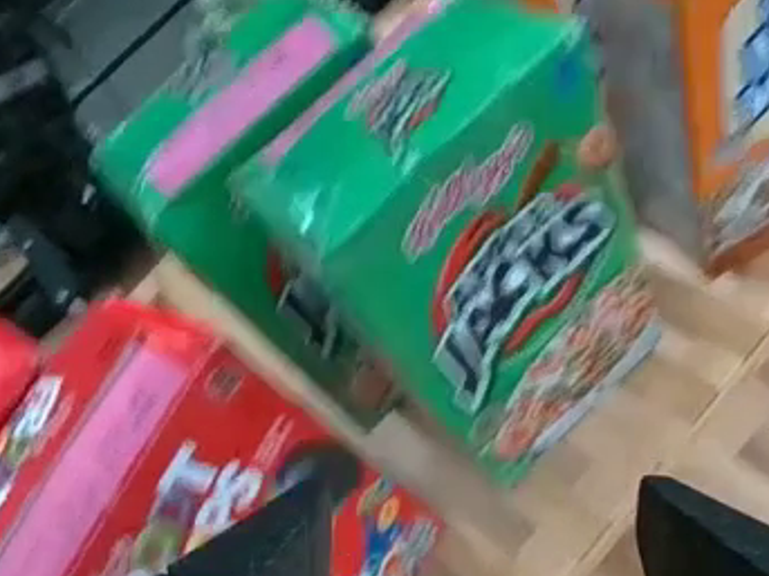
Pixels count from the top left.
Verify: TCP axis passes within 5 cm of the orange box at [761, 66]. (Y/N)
N
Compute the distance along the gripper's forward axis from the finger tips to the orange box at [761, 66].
9.5 cm
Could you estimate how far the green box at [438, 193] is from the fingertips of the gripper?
6.9 cm
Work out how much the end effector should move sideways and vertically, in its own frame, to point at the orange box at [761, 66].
right by 7.1 cm and up by 6.6 cm
